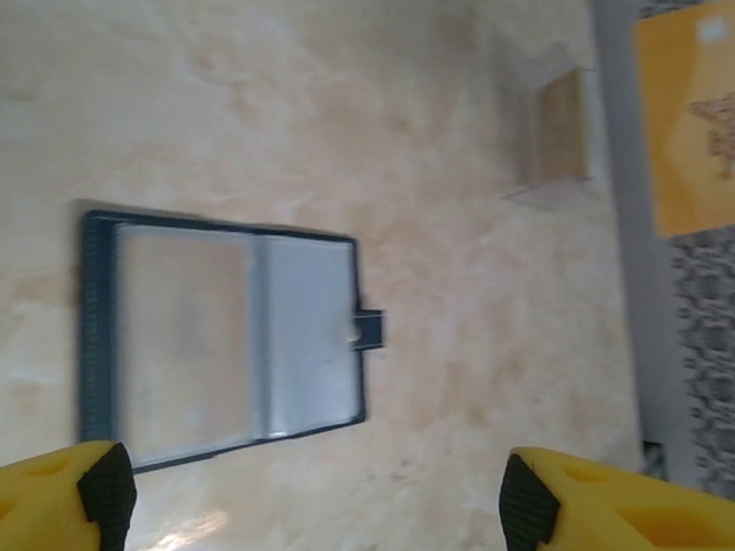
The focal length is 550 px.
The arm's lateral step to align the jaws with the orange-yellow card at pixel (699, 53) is 5.6 inches right.
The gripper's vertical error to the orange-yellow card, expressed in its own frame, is 2.3 inches up.
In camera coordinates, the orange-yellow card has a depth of 7.9 inches.
